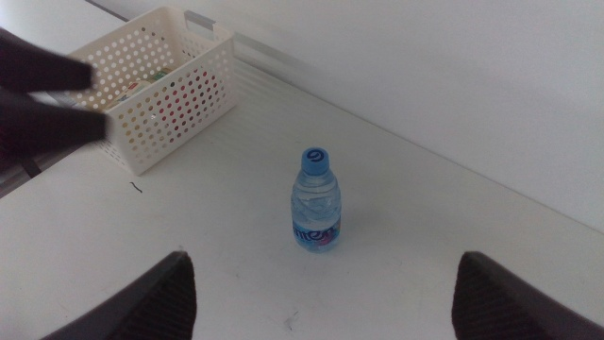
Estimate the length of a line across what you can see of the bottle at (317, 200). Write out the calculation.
Real size ≈ 6.1 cm
Edge pixels: (291, 200), (340, 200)
Size in pixels = 340 - 291 = 49 px
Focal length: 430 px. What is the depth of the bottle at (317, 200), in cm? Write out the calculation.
Distance from the camera = focal length * real size / size in pixels = 430 * 6.1 / 49 = 53.5 cm
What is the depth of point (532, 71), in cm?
51.7
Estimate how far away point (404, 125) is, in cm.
71.3
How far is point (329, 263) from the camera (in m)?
0.57
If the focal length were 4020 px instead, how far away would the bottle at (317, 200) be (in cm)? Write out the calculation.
Distance from the camera = focal length * real size / size in pixels = 4020 * 6.1 / 49 = 500.4 cm
